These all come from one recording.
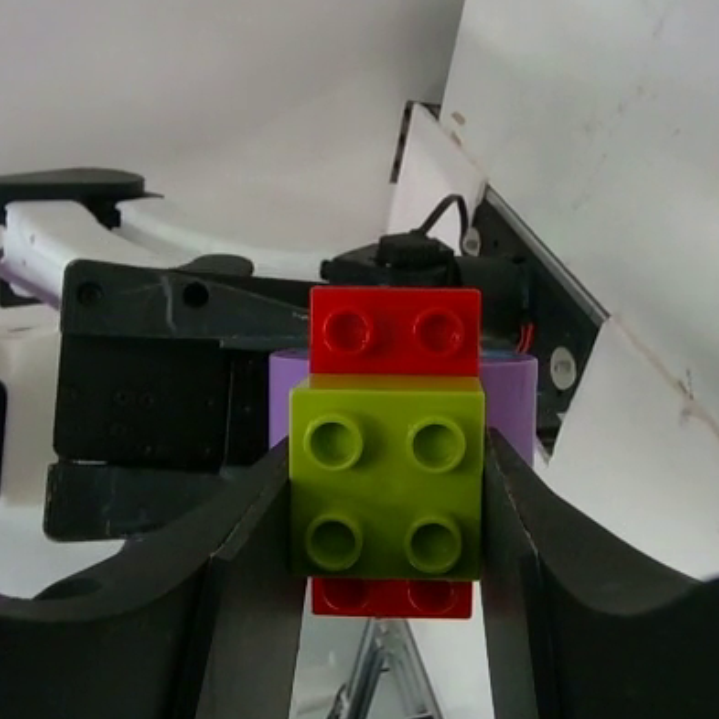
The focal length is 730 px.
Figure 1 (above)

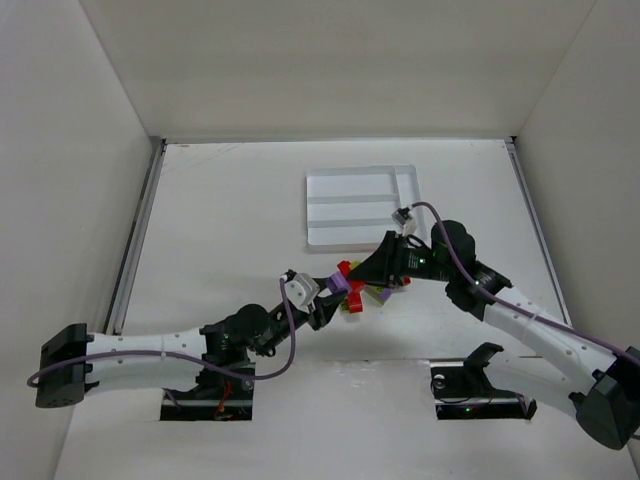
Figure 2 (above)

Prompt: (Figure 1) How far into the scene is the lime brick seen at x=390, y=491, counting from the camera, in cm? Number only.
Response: 11.7

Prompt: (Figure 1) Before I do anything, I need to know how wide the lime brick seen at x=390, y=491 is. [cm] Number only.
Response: 3.1

